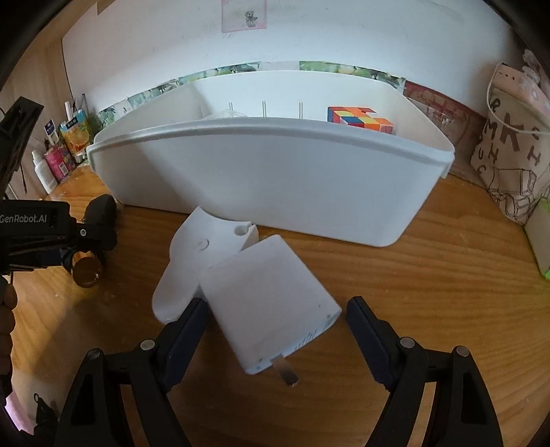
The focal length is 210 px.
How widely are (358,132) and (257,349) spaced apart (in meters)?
0.10

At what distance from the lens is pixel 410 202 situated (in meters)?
0.10

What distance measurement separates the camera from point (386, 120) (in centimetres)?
17.1

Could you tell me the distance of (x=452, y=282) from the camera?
0.12 metres

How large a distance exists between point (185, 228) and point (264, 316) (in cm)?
8.9

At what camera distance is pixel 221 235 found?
0.13 metres

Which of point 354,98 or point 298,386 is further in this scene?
point 354,98

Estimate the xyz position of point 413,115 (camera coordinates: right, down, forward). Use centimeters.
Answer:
(11.0, -10.3, 12.4)

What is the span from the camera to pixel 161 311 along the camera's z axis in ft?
0.35

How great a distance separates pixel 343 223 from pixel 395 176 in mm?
49

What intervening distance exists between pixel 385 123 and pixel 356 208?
123mm

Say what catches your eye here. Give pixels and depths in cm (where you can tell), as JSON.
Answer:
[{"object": "colour cube", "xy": [358, 119], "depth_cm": 17.0}, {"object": "green tissue pack", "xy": [540, 237]}, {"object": "printed fabric bag", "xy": [512, 144]}, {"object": "white plug charger", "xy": [272, 306], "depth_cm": 9.3}, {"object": "bin", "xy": [275, 186], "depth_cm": 12.1}]

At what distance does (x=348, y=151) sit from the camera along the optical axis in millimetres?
89

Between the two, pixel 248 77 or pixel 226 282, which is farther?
pixel 248 77

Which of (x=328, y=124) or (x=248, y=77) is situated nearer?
(x=328, y=124)

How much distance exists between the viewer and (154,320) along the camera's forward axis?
0.12 m

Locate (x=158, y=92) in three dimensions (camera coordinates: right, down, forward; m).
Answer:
(-0.230, -0.289, 0.284)

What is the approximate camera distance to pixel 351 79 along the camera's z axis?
21.9 cm
